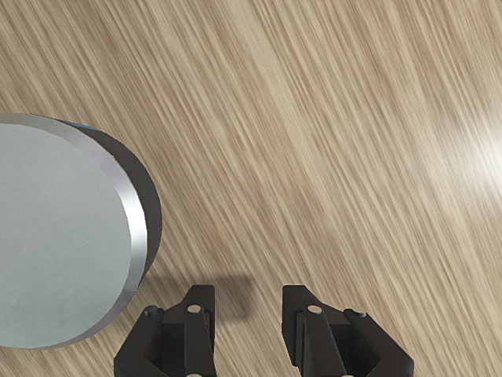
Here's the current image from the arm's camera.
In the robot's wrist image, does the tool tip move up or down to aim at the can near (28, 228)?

Up.

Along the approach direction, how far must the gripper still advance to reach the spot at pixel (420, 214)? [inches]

Approximately 0.6 in.

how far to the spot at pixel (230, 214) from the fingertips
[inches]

Approximately 1.7 in.

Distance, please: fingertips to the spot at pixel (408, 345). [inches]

Approximately 3.4 in.

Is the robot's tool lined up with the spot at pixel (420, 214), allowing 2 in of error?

No.

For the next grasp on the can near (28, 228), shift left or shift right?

Left.

